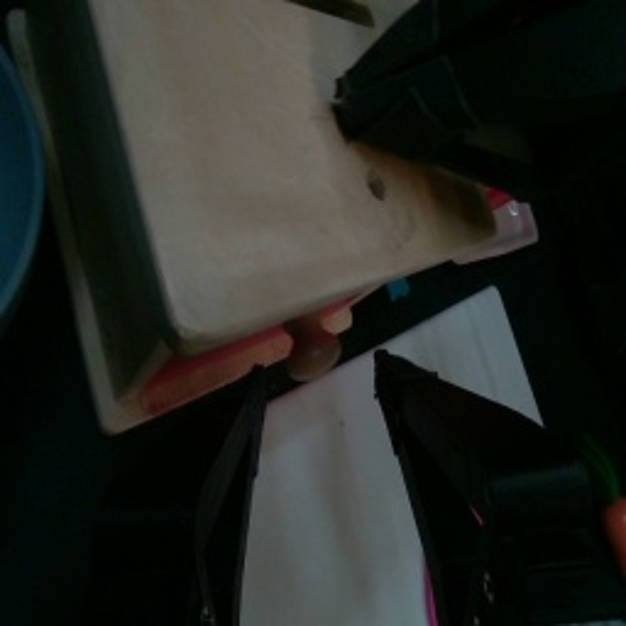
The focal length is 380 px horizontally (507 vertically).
Do you see a pale wooden box anywhere? Return a boolean.
Answer:
true
0.25 m: is the point at 451,563 farther than that from the camera? Return a boolean.
Answer:
false
Looking at this photo, is the point at 421,536 farther from the camera than the point at 482,478? Return a boolean.
Answer:
true
